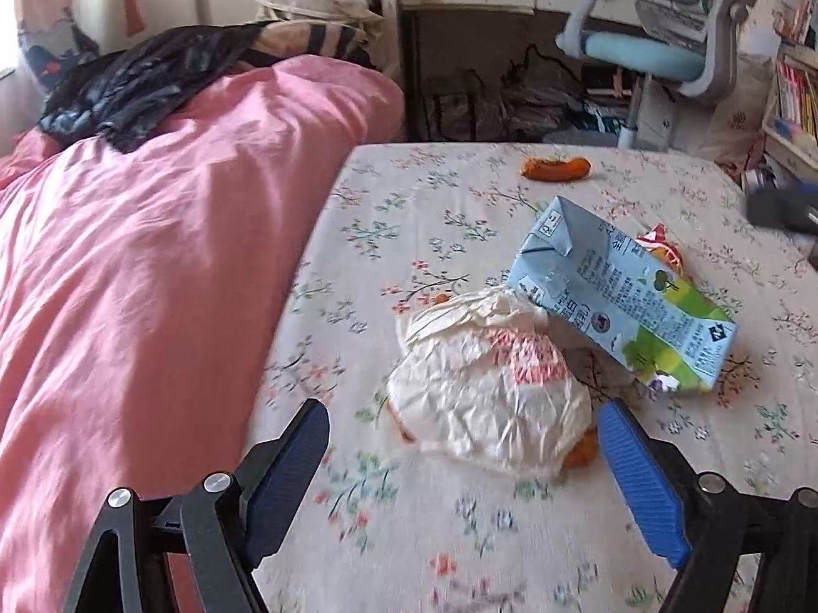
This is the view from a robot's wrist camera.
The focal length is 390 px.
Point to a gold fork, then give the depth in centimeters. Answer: I can't find the gold fork in this picture.
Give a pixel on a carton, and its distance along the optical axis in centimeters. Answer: (624, 306), 18.1 cm
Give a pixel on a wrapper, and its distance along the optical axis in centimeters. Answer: (496, 388), 15.6 cm
